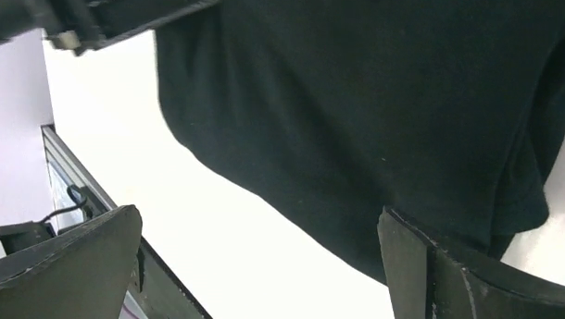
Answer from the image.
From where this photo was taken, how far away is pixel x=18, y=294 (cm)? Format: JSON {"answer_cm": 7.8}
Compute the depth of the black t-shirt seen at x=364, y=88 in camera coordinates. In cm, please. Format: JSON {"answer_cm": 19.2}
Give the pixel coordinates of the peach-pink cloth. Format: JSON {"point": null}
